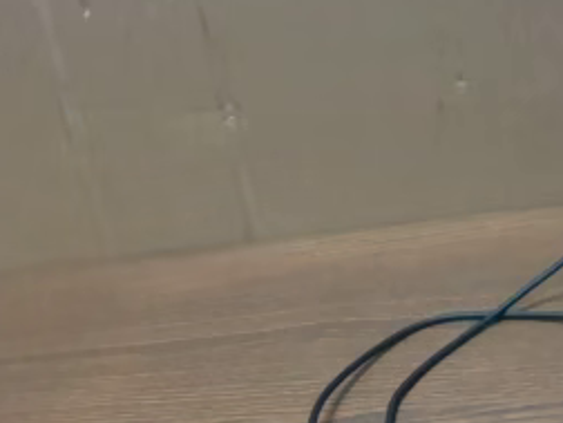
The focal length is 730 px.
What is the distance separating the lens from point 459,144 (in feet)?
1.971

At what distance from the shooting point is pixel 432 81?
1.923 feet

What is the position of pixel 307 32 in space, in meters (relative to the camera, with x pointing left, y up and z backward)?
(-0.020, 0.141, -0.589)

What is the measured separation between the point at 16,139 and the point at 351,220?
0.314m

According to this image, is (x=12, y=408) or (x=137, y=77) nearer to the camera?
(x=12, y=408)

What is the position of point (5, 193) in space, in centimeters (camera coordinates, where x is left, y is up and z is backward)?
(26.3, 1.6, -69.1)

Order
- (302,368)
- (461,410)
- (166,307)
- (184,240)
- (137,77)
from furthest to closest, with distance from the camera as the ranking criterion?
(184,240) > (137,77) > (166,307) > (302,368) > (461,410)

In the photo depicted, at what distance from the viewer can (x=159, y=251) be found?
0.685 m

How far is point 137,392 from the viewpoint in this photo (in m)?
0.470

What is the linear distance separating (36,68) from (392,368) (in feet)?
1.342

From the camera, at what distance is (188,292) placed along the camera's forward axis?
593mm

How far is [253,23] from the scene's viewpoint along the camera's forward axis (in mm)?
593

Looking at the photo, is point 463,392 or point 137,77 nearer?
point 463,392

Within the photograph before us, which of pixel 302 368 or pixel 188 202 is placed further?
pixel 188 202

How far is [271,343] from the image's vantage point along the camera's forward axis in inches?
19.43

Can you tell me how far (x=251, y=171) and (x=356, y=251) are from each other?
0.389ft

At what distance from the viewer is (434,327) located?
469 millimetres

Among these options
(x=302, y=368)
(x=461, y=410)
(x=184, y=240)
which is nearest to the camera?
(x=461, y=410)

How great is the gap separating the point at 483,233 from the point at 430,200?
2.35 inches

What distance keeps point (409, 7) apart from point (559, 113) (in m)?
0.144

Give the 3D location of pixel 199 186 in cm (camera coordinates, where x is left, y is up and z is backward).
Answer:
(7.3, 2.1, -65.4)

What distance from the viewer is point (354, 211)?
2.092 feet

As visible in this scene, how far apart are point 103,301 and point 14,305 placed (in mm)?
93
